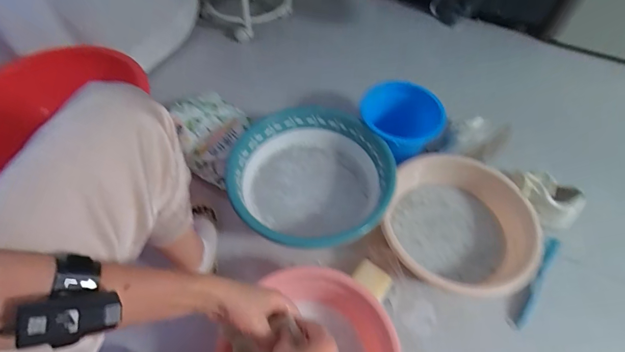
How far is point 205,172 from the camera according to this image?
0.889m

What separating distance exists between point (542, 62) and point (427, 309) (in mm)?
1036

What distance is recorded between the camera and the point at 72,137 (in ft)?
1.276

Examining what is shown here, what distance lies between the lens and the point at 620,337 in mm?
636

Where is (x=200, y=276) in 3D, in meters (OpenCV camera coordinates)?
(-0.127, 0.113, 0.396)

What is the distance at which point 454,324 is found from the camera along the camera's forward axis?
0.716 meters

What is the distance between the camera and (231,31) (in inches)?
48.34

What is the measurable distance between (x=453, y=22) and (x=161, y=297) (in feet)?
4.221

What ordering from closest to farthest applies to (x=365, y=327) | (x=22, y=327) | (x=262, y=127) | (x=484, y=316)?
(x=22, y=327) → (x=365, y=327) → (x=484, y=316) → (x=262, y=127)

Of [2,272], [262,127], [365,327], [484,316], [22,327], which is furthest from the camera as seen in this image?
[262,127]

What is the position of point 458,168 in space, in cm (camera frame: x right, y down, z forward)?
(34.1, -1.7, 82.0)

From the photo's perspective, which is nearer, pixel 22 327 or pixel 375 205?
pixel 22 327

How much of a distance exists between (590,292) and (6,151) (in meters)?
1.248

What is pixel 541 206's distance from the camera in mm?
799

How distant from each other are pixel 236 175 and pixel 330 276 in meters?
0.299

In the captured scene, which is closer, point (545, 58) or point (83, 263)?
point (83, 263)

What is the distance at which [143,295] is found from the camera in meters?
0.364

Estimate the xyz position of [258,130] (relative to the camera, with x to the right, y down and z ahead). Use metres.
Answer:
(-0.128, -0.108, 0.836)

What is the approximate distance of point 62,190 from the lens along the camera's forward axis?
37.5 centimetres

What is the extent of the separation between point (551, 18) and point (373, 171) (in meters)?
0.976

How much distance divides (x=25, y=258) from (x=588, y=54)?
156.6cm

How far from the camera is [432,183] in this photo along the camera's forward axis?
33.50 inches

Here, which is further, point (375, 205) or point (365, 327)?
point (375, 205)
